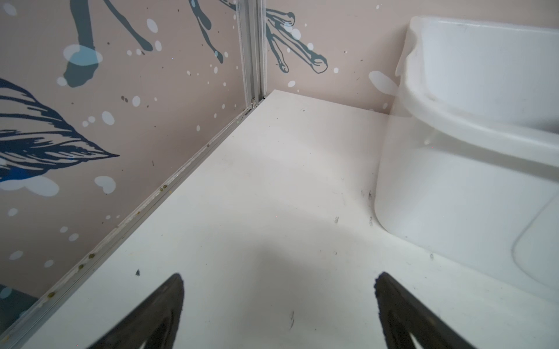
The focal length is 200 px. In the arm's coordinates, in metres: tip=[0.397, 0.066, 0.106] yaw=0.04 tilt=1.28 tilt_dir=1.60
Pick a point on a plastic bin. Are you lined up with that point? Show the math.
Plastic bin: at (466, 198)
Where the gripper would land, going straight down: (273, 328)
Offset right in the image ≈ 0.128 m
Offset up in the image ≈ 0.049 m
Image right, in the arm's axes = (cos(yaw), sin(yaw)) = (cos(0.04), sin(0.04)) = (0.999, 0.040)
Image up, in the arm's axes = (-sin(yaw), cos(yaw)) = (-0.040, 0.999)
Move = offset right × image right + offset up × image up = 0.128 × (0.999, 0.040) + 0.049 × (-0.040, 0.999) = (0.126, 0.054) m
Goal = tip + move = (0.397, 0.066) + (0.126, 0.054) = (0.523, 0.120) m
Distance to move = √(0.126² + 0.054²) = 0.137 m
Lined up (within 0.02 m)? 0.137 ≥ 0.02, so no
